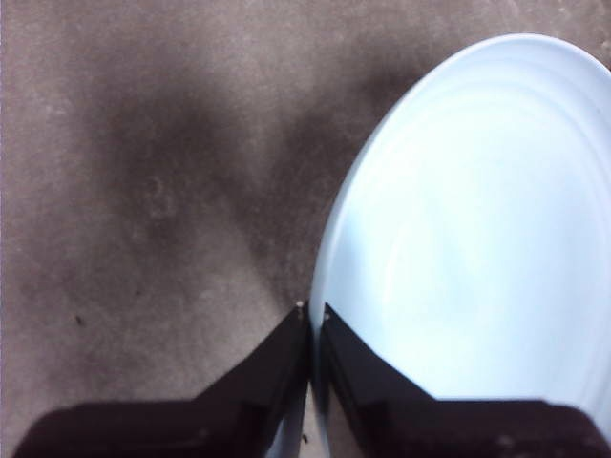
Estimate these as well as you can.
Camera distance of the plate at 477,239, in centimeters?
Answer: 18.0 cm or so.
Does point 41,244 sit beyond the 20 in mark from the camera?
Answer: No
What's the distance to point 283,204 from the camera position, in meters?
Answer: About 0.241 m from the camera.
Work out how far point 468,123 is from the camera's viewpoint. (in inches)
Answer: It's 6.7 in away.
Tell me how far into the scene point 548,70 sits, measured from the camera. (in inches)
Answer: Around 6.8 in.
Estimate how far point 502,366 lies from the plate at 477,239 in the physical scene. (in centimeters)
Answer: The distance is about 5.7 cm.
